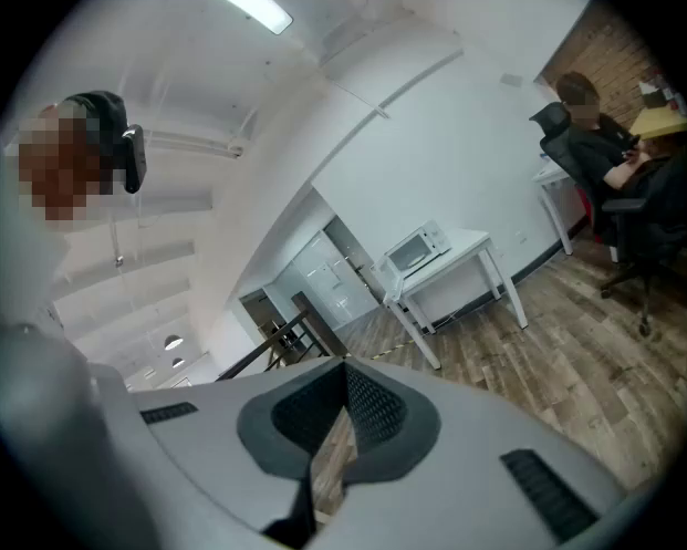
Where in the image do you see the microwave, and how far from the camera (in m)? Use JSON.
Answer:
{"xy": [414, 250], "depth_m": 1.242}

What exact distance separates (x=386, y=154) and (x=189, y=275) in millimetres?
5572

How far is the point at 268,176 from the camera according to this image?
6.404 ft

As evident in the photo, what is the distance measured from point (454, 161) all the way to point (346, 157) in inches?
41.78

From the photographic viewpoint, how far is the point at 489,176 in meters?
1.109

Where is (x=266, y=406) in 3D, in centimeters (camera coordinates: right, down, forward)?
(-3.1, 5.2, 5.3)

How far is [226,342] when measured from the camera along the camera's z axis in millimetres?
4383

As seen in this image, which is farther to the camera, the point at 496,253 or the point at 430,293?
the point at 430,293

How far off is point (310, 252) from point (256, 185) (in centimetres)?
252.4

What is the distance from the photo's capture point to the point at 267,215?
2135mm

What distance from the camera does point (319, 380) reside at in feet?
0.270

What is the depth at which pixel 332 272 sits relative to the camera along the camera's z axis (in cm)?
439.8

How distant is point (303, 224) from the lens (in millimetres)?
3937

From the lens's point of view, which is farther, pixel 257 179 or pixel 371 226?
pixel 257 179

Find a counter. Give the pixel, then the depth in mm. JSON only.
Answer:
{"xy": [475, 246], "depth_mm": 867}

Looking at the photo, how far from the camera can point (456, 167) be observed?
1211 millimetres

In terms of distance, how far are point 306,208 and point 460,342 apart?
365.2cm

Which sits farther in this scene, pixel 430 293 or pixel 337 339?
pixel 337 339

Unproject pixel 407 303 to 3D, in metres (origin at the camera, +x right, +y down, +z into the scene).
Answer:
(0.702, 0.315, 1.754)
